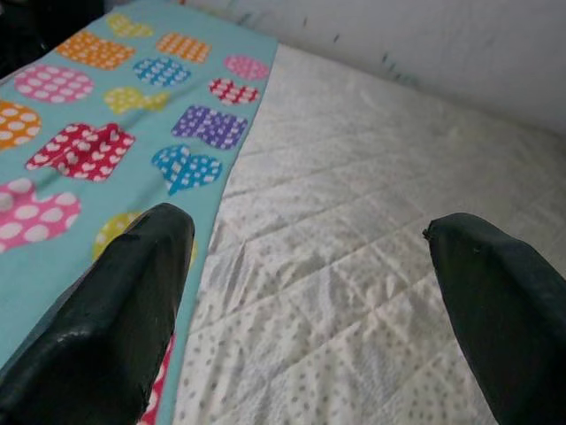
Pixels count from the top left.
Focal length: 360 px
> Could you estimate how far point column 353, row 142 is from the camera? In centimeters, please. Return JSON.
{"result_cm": 88.8}
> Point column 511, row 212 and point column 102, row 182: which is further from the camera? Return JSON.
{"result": "point column 511, row 212"}
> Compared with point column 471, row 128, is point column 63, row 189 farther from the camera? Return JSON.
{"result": false}
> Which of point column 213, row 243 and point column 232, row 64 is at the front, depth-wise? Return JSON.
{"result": "point column 213, row 243"}
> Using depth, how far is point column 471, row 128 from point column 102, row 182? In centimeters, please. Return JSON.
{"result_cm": 111.5}
